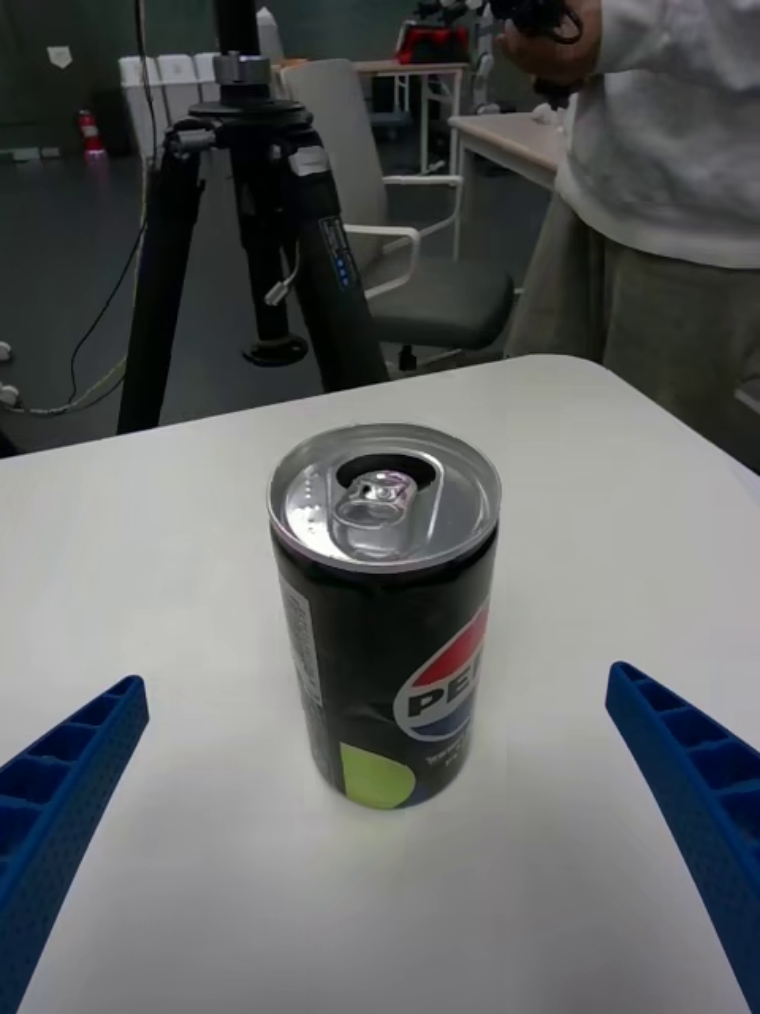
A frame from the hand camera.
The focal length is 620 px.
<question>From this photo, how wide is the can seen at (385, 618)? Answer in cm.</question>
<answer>That'd be about 4.8 cm.</answer>
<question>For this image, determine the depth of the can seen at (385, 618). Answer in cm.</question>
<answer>Around 12.8 cm.</answer>
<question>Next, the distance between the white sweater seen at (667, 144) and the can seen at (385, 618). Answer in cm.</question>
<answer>Approximately 82.1 cm.</answer>
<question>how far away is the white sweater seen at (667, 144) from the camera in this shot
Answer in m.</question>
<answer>0.722 m from the camera.</answer>
